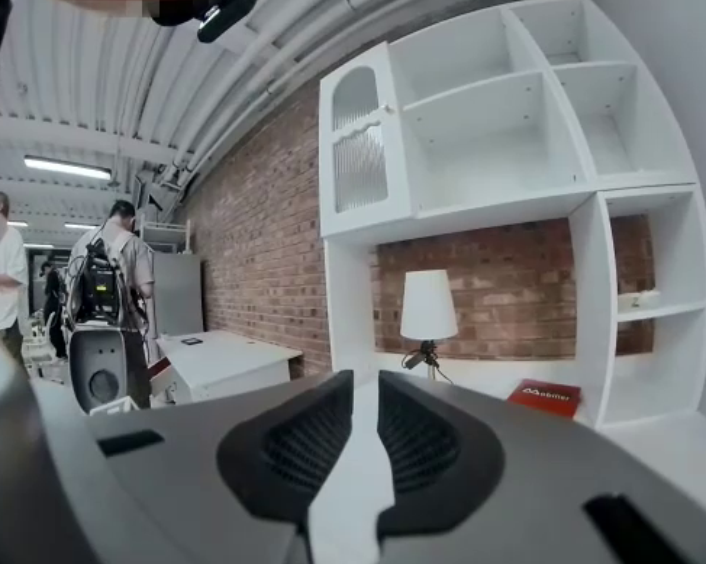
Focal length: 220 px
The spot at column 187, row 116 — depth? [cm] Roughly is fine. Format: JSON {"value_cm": 170}
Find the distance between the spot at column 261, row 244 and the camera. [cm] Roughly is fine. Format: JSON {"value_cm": 148}
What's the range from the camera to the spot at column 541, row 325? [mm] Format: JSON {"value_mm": 575}
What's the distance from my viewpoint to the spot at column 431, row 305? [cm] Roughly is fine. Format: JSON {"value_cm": 54}
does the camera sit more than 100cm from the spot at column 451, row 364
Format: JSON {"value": false}
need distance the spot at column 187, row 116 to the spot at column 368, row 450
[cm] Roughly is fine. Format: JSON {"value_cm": 311}
